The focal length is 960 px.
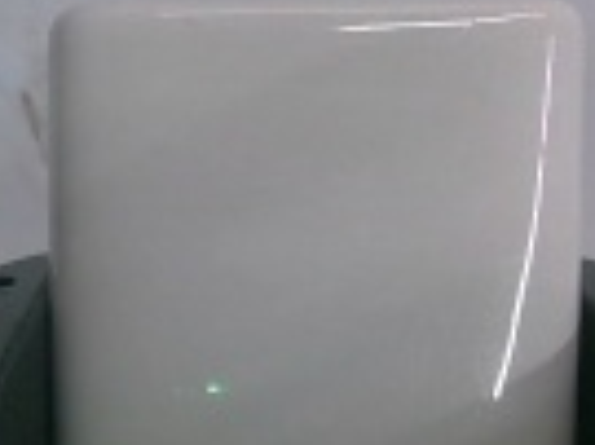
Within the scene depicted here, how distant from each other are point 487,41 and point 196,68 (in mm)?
27

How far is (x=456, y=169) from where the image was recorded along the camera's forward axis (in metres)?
0.09

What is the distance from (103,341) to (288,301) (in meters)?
0.02

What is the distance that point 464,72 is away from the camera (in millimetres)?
93

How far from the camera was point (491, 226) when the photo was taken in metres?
0.09

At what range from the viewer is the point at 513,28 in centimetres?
9.4

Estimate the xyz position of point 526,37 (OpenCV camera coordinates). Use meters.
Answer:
(0.021, -0.017, 0.094)

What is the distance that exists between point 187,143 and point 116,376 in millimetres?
24

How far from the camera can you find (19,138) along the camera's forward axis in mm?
210

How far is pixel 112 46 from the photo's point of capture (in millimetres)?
93

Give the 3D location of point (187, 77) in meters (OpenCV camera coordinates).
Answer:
(-0.011, -0.014, 0.093)

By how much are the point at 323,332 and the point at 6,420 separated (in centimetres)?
3.1

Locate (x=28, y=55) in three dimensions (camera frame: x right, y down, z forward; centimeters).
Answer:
(-6.0, -3.7, 21.1)

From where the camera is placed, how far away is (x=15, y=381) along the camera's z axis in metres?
0.08

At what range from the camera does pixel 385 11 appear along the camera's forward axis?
94 millimetres

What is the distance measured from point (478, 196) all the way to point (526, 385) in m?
0.02

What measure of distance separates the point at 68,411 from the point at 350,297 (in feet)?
0.10

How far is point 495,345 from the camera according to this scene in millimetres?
93
